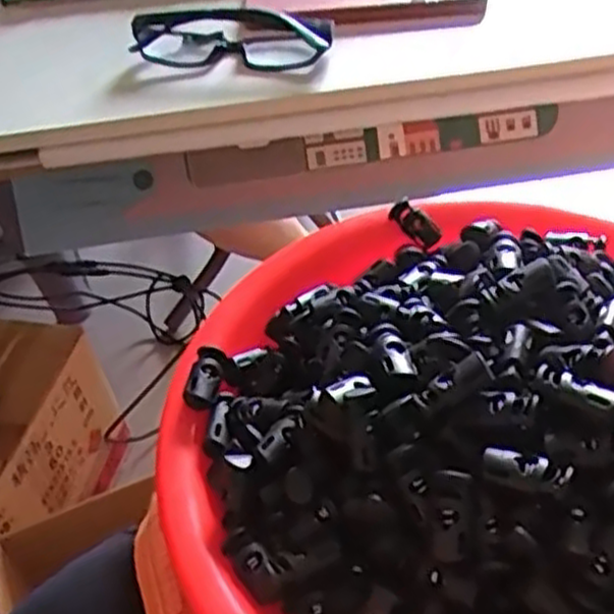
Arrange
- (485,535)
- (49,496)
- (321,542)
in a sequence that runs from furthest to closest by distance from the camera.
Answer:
(49,496) > (321,542) > (485,535)

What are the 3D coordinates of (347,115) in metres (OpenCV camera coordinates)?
(0.026, -0.124, 0.513)

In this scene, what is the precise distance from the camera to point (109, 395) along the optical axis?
878 mm

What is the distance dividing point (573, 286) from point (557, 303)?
0.48 inches

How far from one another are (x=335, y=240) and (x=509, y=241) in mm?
87

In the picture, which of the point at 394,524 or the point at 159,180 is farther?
the point at 159,180

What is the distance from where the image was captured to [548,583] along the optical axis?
0.785ft

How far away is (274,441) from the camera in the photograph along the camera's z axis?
0.970ft

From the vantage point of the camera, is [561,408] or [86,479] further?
[86,479]

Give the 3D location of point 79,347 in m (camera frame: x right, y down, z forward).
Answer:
(-0.233, 0.042, 0.802)

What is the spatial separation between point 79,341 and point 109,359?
25.9 cm

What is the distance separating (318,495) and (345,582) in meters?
0.031

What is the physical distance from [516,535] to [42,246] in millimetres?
465

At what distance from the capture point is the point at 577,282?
30.2 cm

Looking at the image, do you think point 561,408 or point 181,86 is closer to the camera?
point 561,408

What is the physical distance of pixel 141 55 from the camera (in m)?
0.542

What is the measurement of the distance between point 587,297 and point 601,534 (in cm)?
9.3

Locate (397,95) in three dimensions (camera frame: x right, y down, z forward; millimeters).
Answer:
(58, -135, 504)

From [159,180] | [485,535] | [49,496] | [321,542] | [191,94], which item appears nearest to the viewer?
[485,535]

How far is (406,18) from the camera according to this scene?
0.547 m

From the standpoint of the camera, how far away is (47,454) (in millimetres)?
754

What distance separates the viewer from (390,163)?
62.8 cm

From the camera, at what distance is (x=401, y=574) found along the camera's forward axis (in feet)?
0.835
